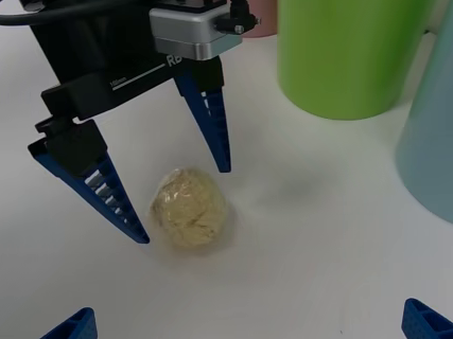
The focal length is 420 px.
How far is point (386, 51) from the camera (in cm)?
38.9
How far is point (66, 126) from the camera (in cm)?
22.2
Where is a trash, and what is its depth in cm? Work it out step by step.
Location: (191, 210)
Endpoints: (161, 230), (219, 190)
Size in the image = sqrt((219 - 161)^2 + (230 - 190)^2) = 70 px
Physical size ≈ 5.9 cm
Distance = focal length * physical size / size in the image = 420 * 5.9 / 70 = 35.4 cm
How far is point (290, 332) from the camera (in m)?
0.325
